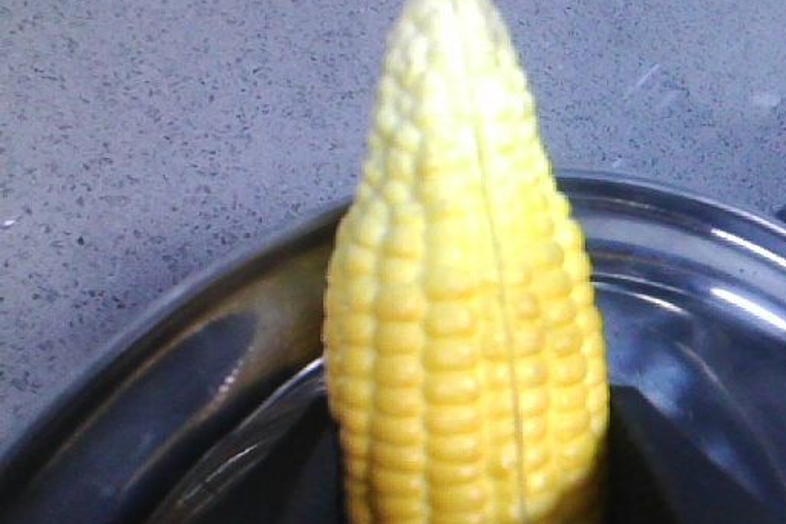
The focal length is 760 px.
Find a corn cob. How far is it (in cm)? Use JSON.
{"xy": [465, 354], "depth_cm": 9.1}
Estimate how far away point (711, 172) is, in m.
0.400
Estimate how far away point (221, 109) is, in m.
0.280
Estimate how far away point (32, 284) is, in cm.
22.2
